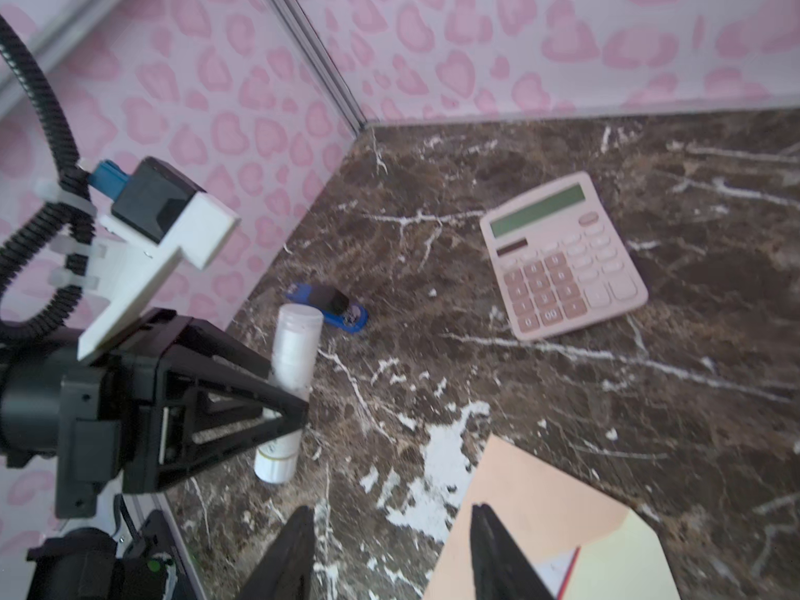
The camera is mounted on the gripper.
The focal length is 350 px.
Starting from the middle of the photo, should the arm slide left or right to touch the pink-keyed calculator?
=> right
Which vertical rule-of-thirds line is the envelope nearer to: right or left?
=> right
